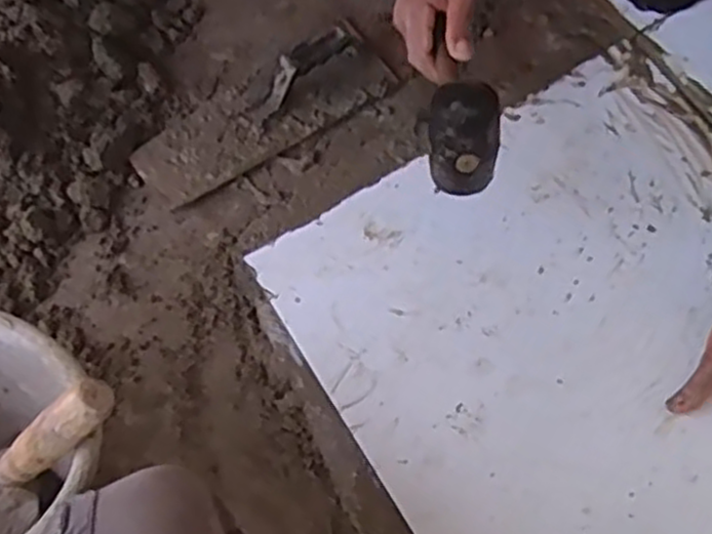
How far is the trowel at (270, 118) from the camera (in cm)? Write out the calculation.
Edges: (148, 188), (374, 50)
Actual size ≈ 29.0 cm
Size in pixels = sqrt((374 - 148)^2 + (188 - 50)^2) = 265 px
Focal length ≈ 780 px
Distance from the camera = focal length * actual size / size in pixels = 780 * 29.0 / 265 = 85.4 cm
